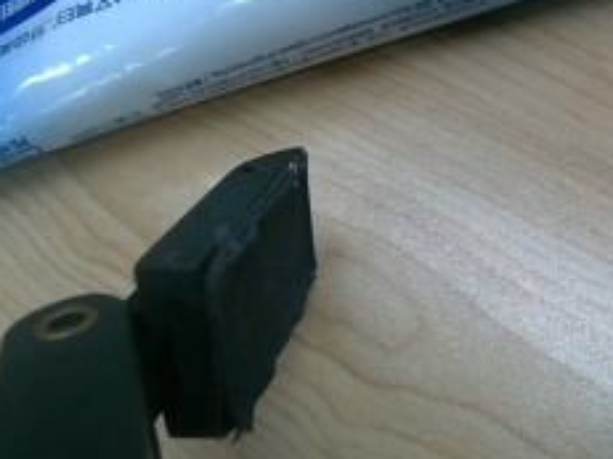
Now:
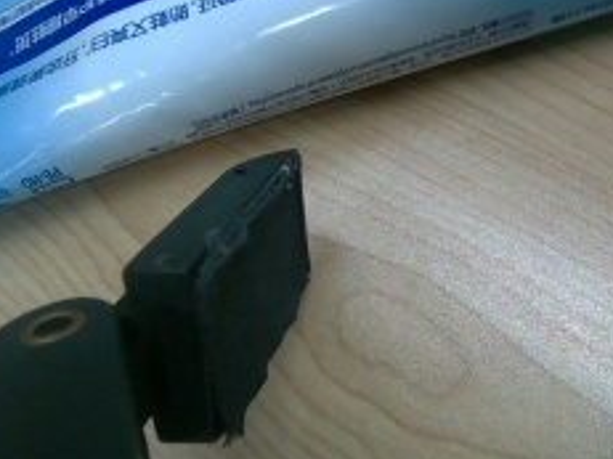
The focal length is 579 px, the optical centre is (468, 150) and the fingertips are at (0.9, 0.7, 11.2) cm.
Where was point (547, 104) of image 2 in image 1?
[504, 76]
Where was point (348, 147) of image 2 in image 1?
[312, 118]
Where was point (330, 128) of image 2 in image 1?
[294, 101]
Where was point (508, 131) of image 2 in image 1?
[466, 101]
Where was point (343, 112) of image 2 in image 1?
[306, 86]
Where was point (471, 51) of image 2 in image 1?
[428, 24]
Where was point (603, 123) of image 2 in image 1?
[558, 92]
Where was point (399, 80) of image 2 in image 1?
[360, 54]
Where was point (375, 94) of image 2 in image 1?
[337, 67]
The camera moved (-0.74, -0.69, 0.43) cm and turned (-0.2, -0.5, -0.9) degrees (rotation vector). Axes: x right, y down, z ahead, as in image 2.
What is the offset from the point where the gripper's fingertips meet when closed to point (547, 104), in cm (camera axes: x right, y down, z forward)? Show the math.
In image 1: (504, 76)
Lens distortion: small
Without the rotation = (504, 76) rotated by (0.2, 0.5, 0.9) degrees = (510, 75)
Disparity in x = 510 − 547 = -37 px
Pixels from centre = 510 − 468 = 42 px
Depth = (focal length × move right − pixels from centre × move ahead) / disparity = (579 × (-0.74) − 42 × 0.43) / (-37) = (-428.46 − 18.06) / (-37) = -446.52 / (-37) = 12.1 cm
Right of the camera = (x − centre x) × depth / focal length = (547 − 468) × 12.1 / 579 = 1.7 cm
Down from the camera = (y − centre y) × depth / focal length = (104 − 150) × 12.1 / 579 = -1.0 cm
Offset = (right, down, depth) − fingertips = (1.7, -1.0, 12.1) − (0.9, 0.7, 11.2) = (0.8, -1.7, 0.9) cm
Would the fingertips close on that exact spot? maybe
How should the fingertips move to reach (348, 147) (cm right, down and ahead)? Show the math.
In image 1: (312, 118)
Lens distortion: small
Without the rotation = (312, 118) rotated by (0.2, 0.5, 0.9) degrees = (318, 114)
Disparity in y = 114 − 147 = -33 px
Pixels from centre = 114 − 150 = -36 px
Depth = (focal length × move down − pixels from centre × move ahead) / disparity = (579 × (-0.69) − (-36) × 0.43) / (-33) = (-399.51 − (-15.48)) / (-33) = -384.03 / (-33) = 11.6 cm
Right of the camera = (x − centre x) × depth / focal length = (348 − 468) × 11.6 / 579 = -2.4 cm
Down from the camera = (y − centre y) × depth / focal length = (147 − 150) × 11.6 / 579 = -0.1 cm
Offset = (right, down, depth) − fingertips = (-2.4, -0.1, 11.6) − (0.9, 0.7, 11.2) = (-3.3, -0.8, 0.4) cm
Would the fingertips close on that exact spot? maybe
